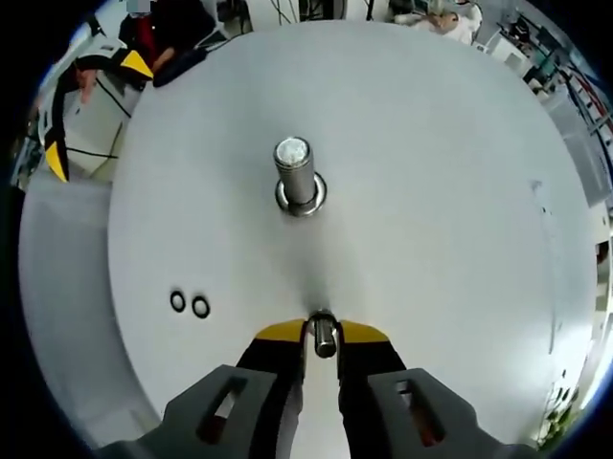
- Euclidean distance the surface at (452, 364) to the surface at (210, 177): 27.7 cm.
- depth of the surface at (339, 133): 16.6 cm.
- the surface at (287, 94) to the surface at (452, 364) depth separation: 5.8 cm.
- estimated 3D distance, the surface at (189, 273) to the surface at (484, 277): 26.2 cm.
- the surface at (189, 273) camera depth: 14.4 cm.
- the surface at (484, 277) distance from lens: 13.7 cm.
